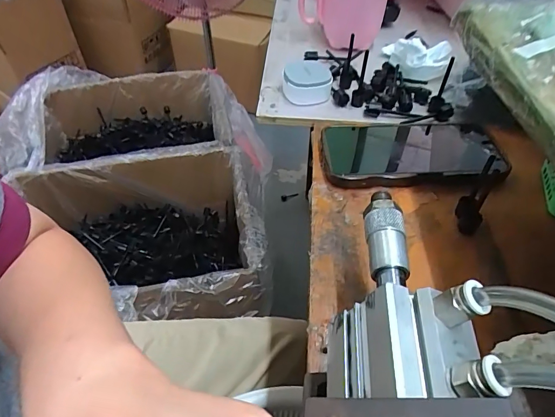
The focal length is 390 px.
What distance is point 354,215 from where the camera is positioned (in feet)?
1.092

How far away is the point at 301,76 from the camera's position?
438 millimetres

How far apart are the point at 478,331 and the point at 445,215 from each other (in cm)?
16.7

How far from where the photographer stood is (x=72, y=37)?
156.0 centimetres

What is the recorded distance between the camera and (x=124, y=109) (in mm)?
1015

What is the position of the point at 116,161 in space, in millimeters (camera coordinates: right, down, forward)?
(-312, -91, 757)

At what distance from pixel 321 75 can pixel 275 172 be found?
972 mm

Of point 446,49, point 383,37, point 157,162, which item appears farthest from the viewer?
point 157,162

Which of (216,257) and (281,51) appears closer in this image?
(281,51)

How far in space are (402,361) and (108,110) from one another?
103.2cm

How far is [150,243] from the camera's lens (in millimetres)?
782

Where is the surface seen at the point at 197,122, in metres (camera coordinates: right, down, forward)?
(-0.221, -0.238, 1.076)

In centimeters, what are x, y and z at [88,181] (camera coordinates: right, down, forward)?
(-37.6, -5.4, 77.5)

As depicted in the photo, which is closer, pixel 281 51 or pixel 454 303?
pixel 454 303

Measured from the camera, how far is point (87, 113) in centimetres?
101.7

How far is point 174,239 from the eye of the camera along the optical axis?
33.05 inches

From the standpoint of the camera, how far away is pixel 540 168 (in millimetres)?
355

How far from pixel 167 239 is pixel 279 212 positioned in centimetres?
53.8

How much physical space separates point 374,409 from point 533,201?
28.8 cm

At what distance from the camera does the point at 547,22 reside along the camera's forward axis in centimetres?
24.4

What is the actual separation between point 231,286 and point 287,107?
0.293 m

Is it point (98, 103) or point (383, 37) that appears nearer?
point (383, 37)

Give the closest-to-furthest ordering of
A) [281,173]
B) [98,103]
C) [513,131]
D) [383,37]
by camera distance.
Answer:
[513,131] < [383,37] < [98,103] < [281,173]
